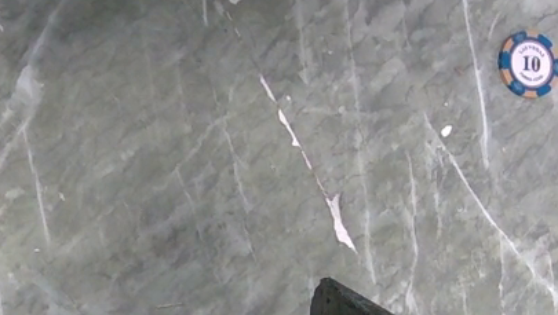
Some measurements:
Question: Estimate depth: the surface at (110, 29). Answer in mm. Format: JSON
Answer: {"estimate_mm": 306}

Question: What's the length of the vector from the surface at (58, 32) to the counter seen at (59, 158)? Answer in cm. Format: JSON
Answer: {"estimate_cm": 6.6}

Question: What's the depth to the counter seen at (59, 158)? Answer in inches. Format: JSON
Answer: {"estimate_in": 11.3}

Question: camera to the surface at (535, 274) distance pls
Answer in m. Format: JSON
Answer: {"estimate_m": 0.377}

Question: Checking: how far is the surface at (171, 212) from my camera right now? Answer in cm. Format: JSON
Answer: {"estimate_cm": 30.4}

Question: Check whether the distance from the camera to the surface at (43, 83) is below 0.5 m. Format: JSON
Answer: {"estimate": true}

